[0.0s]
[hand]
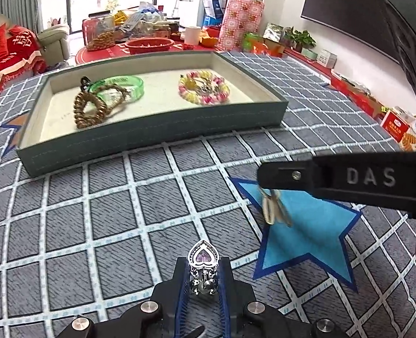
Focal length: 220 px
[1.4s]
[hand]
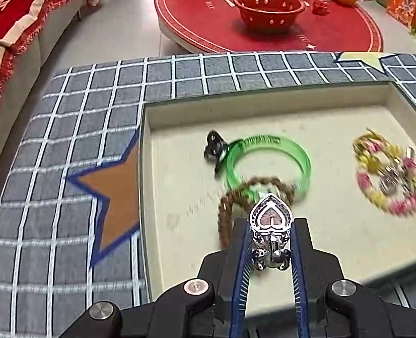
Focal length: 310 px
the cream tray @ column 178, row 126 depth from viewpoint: 32.4 cm
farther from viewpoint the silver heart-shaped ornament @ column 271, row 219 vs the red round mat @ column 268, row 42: the red round mat
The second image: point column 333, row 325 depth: 6.5 cm
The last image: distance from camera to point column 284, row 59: 41.5 cm
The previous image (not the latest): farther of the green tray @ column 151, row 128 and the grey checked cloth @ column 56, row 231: the green tray
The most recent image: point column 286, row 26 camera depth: 69.1 cm
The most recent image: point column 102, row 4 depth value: 209.9 cm
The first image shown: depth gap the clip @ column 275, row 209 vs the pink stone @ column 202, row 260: 3.2 cm
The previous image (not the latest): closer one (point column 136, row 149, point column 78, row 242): point column 78, row 242
